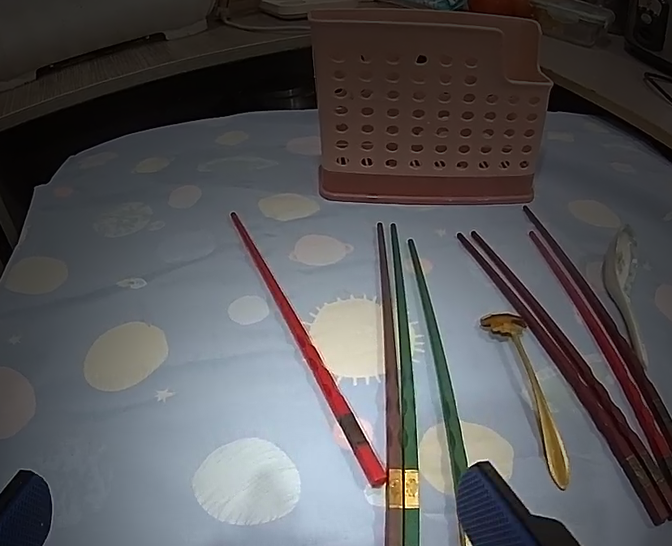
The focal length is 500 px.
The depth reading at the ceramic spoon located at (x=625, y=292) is 315 millimeters.
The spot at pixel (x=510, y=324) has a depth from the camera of 288 millimeters.
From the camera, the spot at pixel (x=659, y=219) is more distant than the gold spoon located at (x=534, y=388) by 132 millimeters.
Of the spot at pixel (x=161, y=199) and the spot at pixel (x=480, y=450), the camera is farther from the spot at pixel (x=161, y=199).
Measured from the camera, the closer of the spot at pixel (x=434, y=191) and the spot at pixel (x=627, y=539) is the spot at pixel (x=627, y=539).
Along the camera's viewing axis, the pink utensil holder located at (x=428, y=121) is 358 millimeters out.
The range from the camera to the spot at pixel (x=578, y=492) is 205 millimeters.
